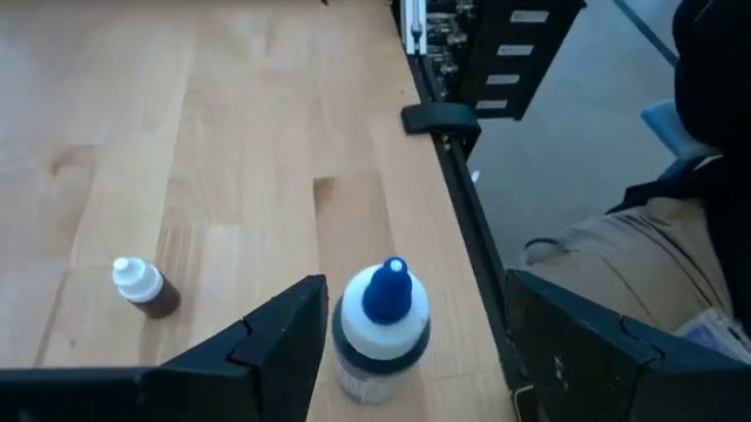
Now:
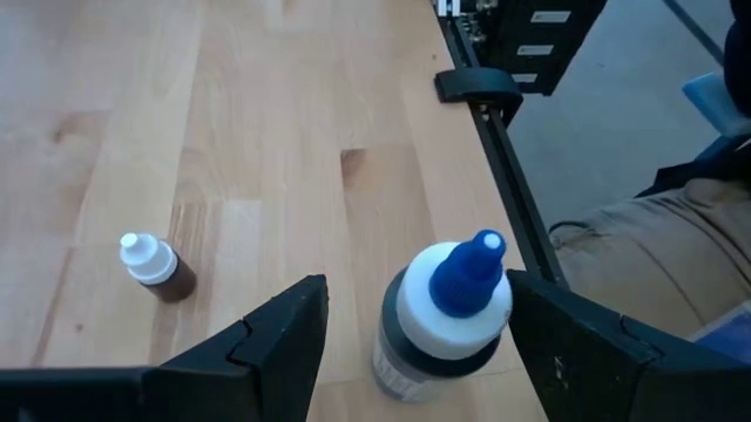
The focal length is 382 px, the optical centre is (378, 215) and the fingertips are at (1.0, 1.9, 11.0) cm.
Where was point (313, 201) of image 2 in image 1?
[287, 225]
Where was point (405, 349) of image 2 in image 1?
[350, 354]
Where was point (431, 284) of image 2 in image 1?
[362, 300]
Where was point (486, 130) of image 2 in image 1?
[447, 159]
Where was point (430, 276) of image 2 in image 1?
[361, 293]
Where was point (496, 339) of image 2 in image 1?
[421, 341]
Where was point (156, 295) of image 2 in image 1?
[143, 312]
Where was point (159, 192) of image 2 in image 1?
[147, 220]
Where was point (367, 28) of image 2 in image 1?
[342, 66]
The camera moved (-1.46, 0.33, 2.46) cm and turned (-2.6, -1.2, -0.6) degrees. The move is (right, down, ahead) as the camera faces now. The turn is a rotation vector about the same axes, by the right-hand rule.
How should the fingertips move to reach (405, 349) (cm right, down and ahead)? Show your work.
Same point in image 1: (350, 354)
Lens distortion: small
With the camera's turn undone = (350, 354) rotated by (2.6, 1.2, 0.6) degrees = (357, 334)
Parallax in x = 357 - 405 = -48 px
Pixels from centre = 357 - 378 = -21 px
Depth = (focal length × move right - pixels from centre × move ahead) / parallax = (382 × (-1.46) - (-21) × 2.46) / (-48) = (-557.72 - (-51.66)) / (-48) = -506.06 / (-48) = 10.5 cm
Right of the camera = (x - centre x) × depth / focal length = (405 - 378) × 10.5 / 382 = 0.7 cm
Down from the camera = (y - centre y) × depth / focal length = (349 - 215) × 10.5 / 382 = 3.7 cm
From the fingertips = (right, down, depth) - fingertips = (0.7, 3.7, 10.5) - (1.0, 1.9, 11.0) = (-0.3, 1.8, -0.5) cm
Between the fingers? maybe
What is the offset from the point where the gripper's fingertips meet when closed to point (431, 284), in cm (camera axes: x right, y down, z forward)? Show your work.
Same point in image 1: (362, 300)
Lens distortion: small
With the camera's turn undone = (362, 300) rotated by (2.6, 1.2, 0.6) degrees = (369, 282)
Parallax in x = 369 - 431 = -62 px
Pixels from centre = 369 - 378 = -9 px
Depth = (focal length × move right - pixels from centre × move ahead) / parallax = (382 × (-1.46) - (-9) × 2.46) / (-62) = (-557.72 - (-22.14)) / (-62) = -535.58 / (-62) = 8.6 cm
Right of the camera = (x - centre x) × depth / focal length = (431 - 378) × 8.6 / 382 = 1.2 cm
Down from the camera = (y - centre y) × depth / focal length = (284 - 215) × 8.6 / 382 = 1.6 cm
From the fingertips = (right, down, depth) - fingertips = (1.2, 1.6, 8.6) - (1.0, 1.9, 11.0) = (0.2, -0.3, -2.4) cm
Between the fingers? maybe
